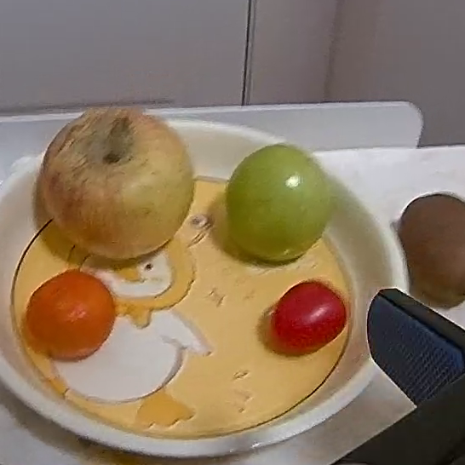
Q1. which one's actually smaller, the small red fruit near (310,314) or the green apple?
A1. small red fruit

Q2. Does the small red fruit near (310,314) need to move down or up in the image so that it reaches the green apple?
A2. up

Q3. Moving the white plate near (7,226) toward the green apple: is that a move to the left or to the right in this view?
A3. right

